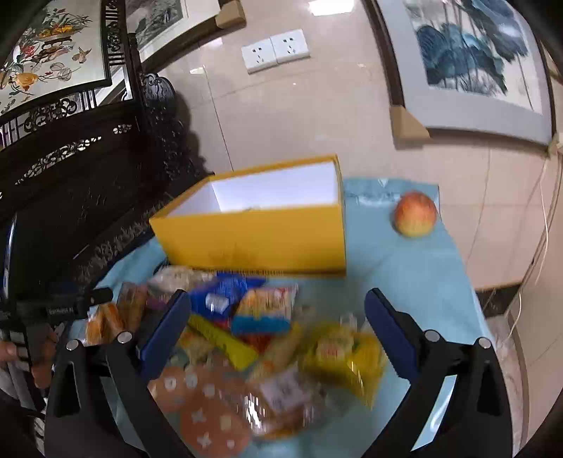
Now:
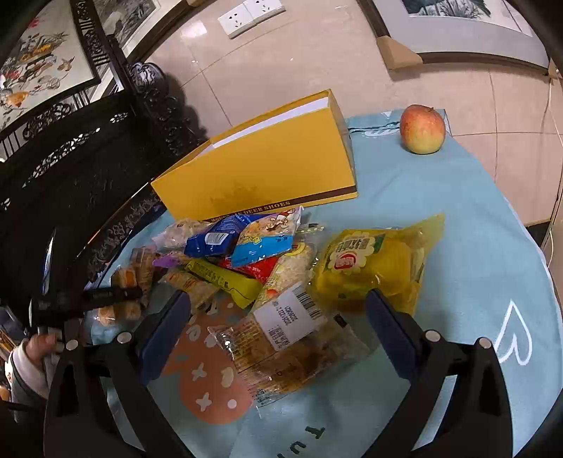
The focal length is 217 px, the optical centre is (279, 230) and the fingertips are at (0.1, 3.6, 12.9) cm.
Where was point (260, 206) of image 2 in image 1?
[256, 269]
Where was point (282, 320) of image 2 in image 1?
[280, 392]
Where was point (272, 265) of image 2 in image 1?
[268, 339]
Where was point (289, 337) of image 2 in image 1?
[285, 404]
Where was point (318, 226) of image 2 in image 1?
[309, 310]
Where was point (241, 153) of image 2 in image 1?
[247, 223]
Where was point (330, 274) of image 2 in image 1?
[317, 359]
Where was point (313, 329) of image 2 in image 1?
[302, 400]
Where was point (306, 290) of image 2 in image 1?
[300, 371]
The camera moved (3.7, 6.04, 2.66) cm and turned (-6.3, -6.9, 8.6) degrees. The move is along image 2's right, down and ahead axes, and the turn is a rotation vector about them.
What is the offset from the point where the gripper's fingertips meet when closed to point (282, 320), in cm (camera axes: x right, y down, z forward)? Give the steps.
In image 1: (280, 392)
Lens distortion: too large to triangulate
Depth ~ 12.8 cm
Right of the camera ~ 0.2 cm
Down from the camera ~ 5.6 cm
From the fingertips = (right, down, depth) - fingertips = (0.2, 5.6, 12.8) - (0.1, 3.6, 12.9) = (0.1, 2.0, -0.1) cm
Between the fingers? no
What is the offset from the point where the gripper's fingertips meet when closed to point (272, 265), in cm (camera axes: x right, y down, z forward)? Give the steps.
In image 1: (268, 339)
Lens distortion: too large to triangulate
Depth ~ 20.0 cm
Right of the camera = (x - centre x) * depth / focal length = (272 - 279) * 20.0 / 217 = -0.6 cm
Down from the camera = (y - centre y) * depth / focal length = (265 - 230) * 20.0 / 217 = 3.2 cm
From the fingertips = (right, down, depth) - fingertips = (-0.6, 3.2, 20.0) - (0.1, 3.6, 12.9) = (-0.7, -0.4, 7.1) cm
Between the fingers? no
